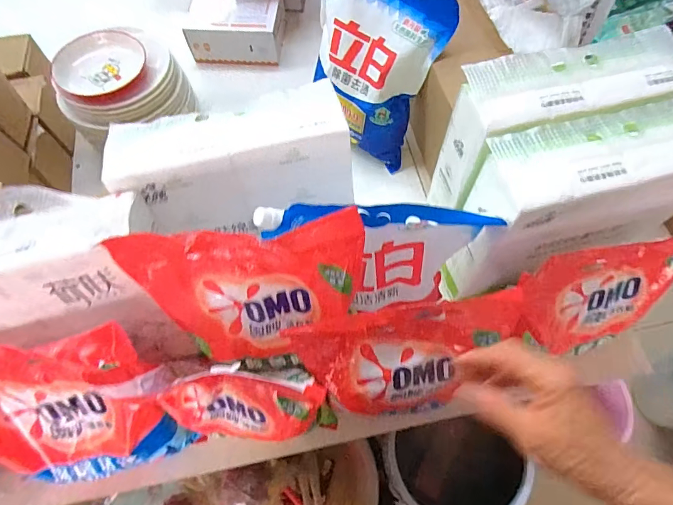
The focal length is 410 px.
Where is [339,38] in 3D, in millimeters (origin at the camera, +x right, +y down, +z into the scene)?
(6, -425, 812)

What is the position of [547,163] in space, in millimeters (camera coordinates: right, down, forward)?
(256, -107, 489)

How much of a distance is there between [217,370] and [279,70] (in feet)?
2.878

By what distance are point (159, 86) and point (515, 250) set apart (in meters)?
0.767

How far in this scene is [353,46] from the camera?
31.67 inches

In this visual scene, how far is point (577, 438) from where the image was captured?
26.3cm

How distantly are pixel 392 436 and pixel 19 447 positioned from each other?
2.011 feet

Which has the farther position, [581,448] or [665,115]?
[665,115]

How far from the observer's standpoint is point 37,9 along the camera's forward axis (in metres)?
1.333

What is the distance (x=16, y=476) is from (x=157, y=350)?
0.298 m

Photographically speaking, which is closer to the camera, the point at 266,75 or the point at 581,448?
the point at 581,448

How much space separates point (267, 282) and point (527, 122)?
1.277 feet

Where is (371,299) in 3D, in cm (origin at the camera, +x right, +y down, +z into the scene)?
(5.6, 7.5, 64.6)

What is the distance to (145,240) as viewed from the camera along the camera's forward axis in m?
0.449

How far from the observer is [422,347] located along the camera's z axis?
52.6 cm

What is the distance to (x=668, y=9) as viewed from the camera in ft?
4.534

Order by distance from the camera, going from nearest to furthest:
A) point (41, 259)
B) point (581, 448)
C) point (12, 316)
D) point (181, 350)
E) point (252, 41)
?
point (581, 448) → point (41, 259) → point (12, 316) → point (181, 350) → point (252, 41)

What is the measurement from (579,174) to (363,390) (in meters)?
0.382

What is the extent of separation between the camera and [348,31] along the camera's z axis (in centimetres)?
79.9

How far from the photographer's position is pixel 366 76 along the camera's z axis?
0.809m

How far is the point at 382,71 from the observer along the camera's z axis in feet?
2.560

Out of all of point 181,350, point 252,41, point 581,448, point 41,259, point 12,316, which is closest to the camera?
point 581,448
